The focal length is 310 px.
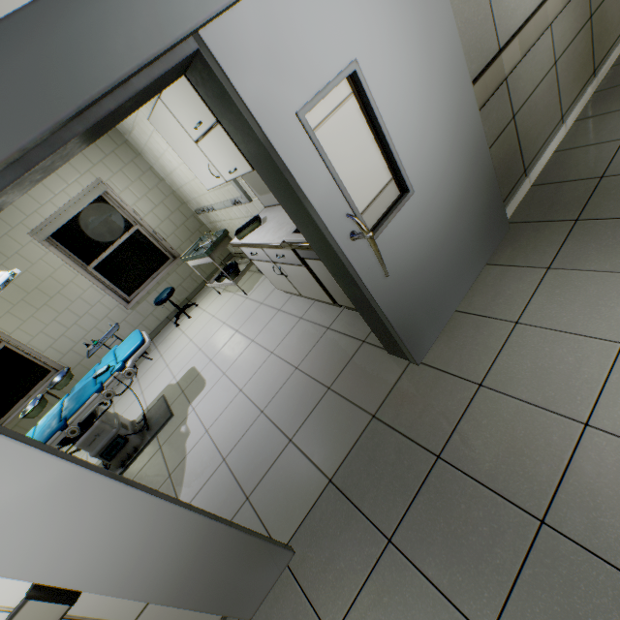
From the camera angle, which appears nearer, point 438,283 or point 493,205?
point 438,283

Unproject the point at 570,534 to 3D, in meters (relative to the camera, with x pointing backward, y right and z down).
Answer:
(-1.27, 1.07, 0.92)

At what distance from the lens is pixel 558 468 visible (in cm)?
143

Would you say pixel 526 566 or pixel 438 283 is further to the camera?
pixel 438 283

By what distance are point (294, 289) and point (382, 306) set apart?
1832 millimetres

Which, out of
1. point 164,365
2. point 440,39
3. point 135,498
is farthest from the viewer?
point 164,365

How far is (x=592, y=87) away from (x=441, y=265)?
297cm

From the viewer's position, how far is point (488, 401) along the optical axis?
1788 mm

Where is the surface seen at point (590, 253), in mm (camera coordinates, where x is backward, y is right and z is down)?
(-2039, 1845, -373)

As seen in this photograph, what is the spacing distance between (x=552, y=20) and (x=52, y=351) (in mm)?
7296

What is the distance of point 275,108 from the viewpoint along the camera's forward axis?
4.21ft

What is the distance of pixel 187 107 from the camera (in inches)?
91.0

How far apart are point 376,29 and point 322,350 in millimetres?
2247

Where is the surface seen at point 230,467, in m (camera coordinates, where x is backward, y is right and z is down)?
(-2.59, -0.67, 1.31)

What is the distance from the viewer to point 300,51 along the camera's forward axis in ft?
4.27

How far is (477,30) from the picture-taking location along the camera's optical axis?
2.04m

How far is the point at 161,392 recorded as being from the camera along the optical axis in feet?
13.8

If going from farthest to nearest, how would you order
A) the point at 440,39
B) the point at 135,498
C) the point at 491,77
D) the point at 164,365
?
the point at 164,365 → the point at 491,77 → the point at 440,39 → the point at 135,498

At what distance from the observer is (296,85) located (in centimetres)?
132

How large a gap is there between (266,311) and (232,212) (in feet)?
5.51

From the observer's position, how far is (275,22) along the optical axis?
4.01 ft

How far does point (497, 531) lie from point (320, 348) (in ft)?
6.02
